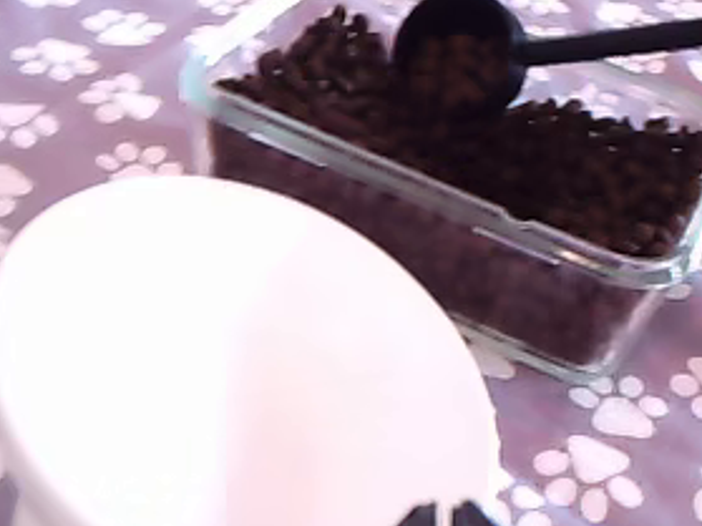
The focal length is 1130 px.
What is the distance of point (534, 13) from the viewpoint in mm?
595

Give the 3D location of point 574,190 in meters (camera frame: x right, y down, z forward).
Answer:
(0.082, -0.027, 0.413)

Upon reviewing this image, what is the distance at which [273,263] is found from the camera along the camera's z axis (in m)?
0.318

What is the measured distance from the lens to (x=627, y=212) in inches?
15.77

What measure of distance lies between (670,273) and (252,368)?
13.6 cm

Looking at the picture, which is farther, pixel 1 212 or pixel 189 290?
pixel 1 212

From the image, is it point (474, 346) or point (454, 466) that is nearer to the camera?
point (454, 466)

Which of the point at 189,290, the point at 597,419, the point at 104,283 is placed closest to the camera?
the point at 104,283

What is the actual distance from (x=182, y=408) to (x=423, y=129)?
17.8 cm

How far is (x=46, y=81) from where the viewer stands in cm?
48.2

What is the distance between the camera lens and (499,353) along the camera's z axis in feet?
1.288

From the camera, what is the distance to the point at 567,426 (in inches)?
14.62

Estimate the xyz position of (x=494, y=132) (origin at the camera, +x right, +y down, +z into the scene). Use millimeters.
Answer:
(55, -50, 435)

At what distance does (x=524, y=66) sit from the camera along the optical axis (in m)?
0.386

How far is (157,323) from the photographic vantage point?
0.297m

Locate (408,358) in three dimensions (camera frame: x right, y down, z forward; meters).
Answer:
(0.016, 0.026, 0.308)

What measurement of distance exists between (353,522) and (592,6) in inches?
16.18

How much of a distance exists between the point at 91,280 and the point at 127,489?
5.6cm

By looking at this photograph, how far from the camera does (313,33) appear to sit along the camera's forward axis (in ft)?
1.490

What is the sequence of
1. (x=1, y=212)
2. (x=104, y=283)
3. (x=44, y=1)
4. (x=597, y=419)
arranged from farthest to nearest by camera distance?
(x=44, y=1) > (x=1, y=212) > (x=597, y=419) > (x=104, y=283)

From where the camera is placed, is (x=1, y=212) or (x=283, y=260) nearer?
(x=283, y=260)

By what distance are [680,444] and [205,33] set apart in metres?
0.288

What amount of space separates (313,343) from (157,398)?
0.152ft
